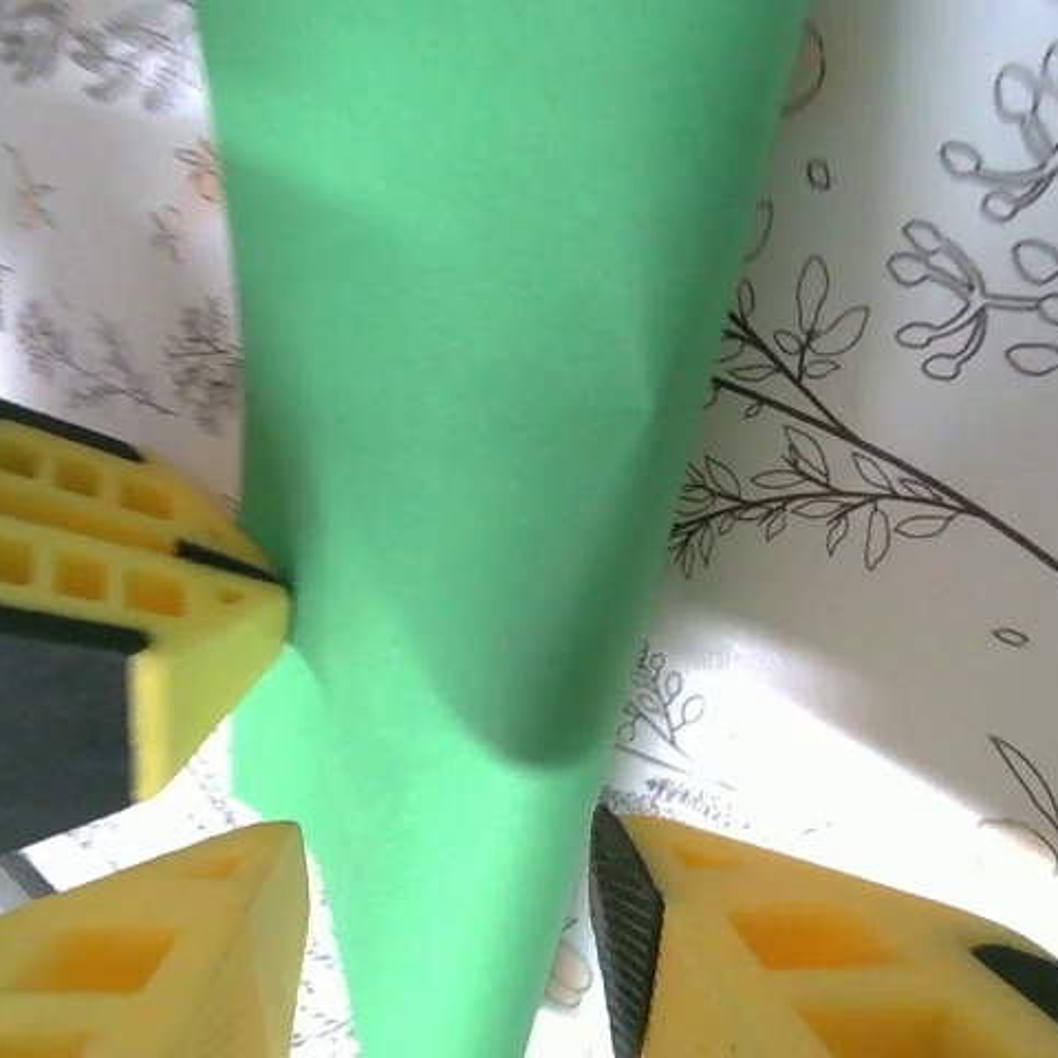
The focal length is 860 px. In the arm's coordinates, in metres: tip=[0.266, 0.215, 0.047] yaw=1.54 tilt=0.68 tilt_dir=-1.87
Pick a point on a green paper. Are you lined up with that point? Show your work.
Green paper: pixel (490, 197)
Spot straight below the gripper: (582, 750)
Error right in the picture ≈ -0.014 m
Error up in the picture ≈ 0.071 m
Picture right, in the arm's axes = (cos(yaw), sin(yaw)) = (cos(1.54), sin(1.54)) = (0.031, 1.000)
Picture up, in the arm's axes = (-sin(yaw), cos(yaw)) = (-1.000, 0.031)
Move = error right × picture right + error up × picture up = -0.014 × (0.031, 1.000) + 0.071 × (-1.000, 0.031) = (-0.071, -0.012) m
Target = tip + move = (0.266, 0.215) + (-0.071, -0.012) = (0.195, 0.203) m
Length of the move = √((-0.071)² + (-0.012)²) = 0.072 m
Lined up (within 0.02 m)? 0.072 ≥ 0.02, so no
